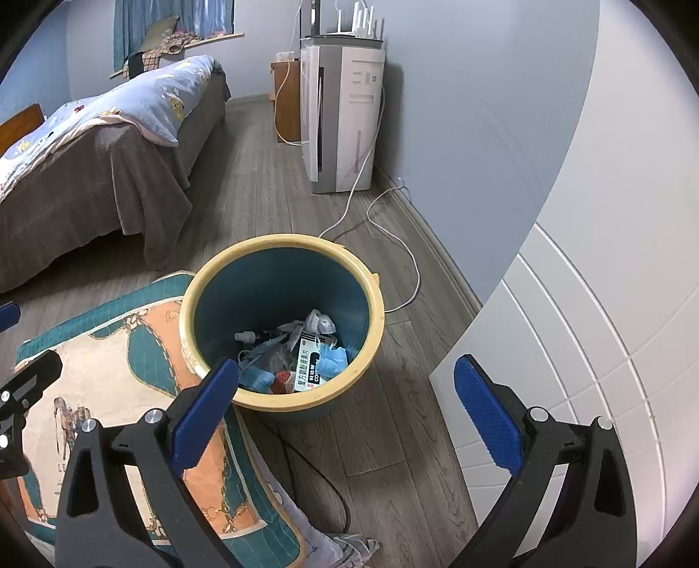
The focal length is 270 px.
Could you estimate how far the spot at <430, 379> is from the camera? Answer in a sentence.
That's 52.0 cm.

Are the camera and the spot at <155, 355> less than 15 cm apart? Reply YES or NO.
NO

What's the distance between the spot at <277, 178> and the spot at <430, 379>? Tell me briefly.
Around 97.6 cm.

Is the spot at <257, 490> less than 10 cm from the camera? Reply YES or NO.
NO

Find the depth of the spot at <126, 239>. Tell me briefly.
About 78.3 cm.

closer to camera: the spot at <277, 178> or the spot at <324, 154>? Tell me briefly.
Closer: the spot at <324, 154>

